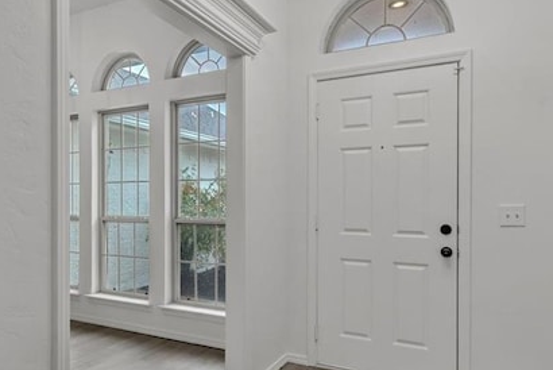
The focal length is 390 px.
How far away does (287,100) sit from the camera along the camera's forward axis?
121 inches

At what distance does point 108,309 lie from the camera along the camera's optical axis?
12.4ft

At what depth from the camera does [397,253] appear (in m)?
2.68

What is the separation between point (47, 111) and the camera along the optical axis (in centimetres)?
135

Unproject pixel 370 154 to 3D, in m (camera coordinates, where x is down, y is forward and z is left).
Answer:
(-0.21, 2.78, -0.67)

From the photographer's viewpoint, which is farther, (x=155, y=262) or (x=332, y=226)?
(x=155, y=262)

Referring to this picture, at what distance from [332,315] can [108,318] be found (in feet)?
7.60

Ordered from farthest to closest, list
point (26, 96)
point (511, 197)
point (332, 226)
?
point (332, 226) → point (511, 197) → point (26, 96)

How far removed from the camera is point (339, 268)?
112 inches

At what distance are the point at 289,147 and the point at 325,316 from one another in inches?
52.3

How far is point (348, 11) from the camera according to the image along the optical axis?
2986 mm

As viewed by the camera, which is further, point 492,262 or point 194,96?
point 194,96

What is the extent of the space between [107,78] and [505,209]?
12.5ft

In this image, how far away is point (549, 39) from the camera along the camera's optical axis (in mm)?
2363

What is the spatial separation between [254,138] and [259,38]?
676 mm

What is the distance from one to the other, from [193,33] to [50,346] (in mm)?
1734

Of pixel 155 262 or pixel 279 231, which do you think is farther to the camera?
pixel 155 262

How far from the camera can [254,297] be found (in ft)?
8.32

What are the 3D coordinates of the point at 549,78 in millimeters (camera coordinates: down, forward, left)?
(-625, 2352, -1630)

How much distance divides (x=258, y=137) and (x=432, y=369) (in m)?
1.96

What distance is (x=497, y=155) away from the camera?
8.02 feet

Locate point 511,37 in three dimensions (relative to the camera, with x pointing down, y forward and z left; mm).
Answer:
(-908, 2457, -1459)

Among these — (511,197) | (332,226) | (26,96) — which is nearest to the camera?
(26,96)
